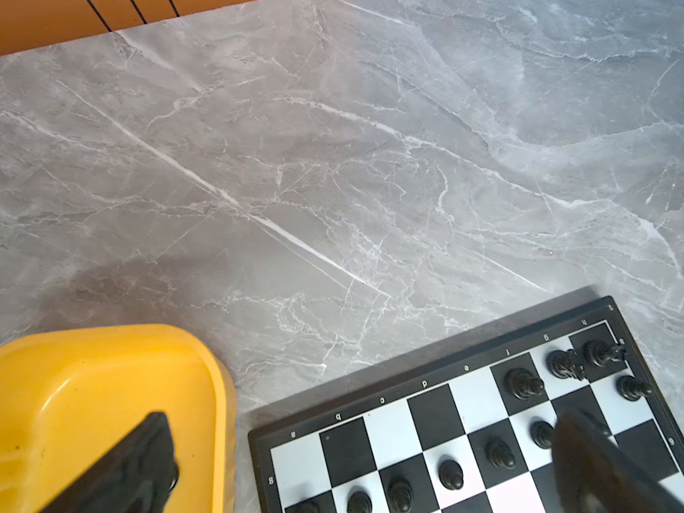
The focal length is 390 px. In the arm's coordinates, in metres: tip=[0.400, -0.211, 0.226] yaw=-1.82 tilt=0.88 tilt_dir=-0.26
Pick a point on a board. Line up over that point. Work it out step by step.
Board: pixel (424, 509)
Going straight down, the gripper lands at: (355, 410)
Gap right in the picture ≈ 0.045 m
Gap up in the picture ≈ -0.054 m
Picture right, in the arm's axes = (cos(yaw), sin(yaw)) = (cos(-1.82), sin(-1.82)) = (-0.247, -0.969)
Picture up, in the arm's axes = (-sin(yaw), cos(yaw)) = (0.969, -0.247)
Move = gap right × picture right + gap up × picture up = 0.045 × (-0.247, -0.969) + (-0.054) × (0.969, -0.247) = (-0.063, -0.030) m
Target = tip + move = (0.400, -0.211) + (-0.063, -0.030) = (0.337, -0.241) m
Distance to move = √((-0.063)² + (-0.030)²) = 0.070 m
Lined up before moving (within 0.02 m)? 0.070 ≥ 0.02, so no
